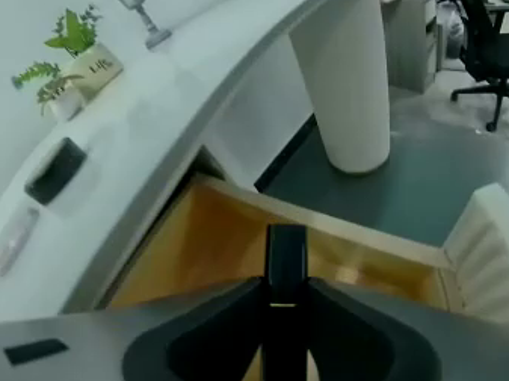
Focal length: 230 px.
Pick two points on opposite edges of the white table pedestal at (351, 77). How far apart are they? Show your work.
Actual span: about 26.0 cm
Edges: (305, 83), (388, 73)
Span in the image = sqrt((388 - 305)^2 + (83 - 73)^2) = 84 px
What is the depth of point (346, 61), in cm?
57.7
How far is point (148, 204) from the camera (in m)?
0.081
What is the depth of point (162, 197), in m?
0.088
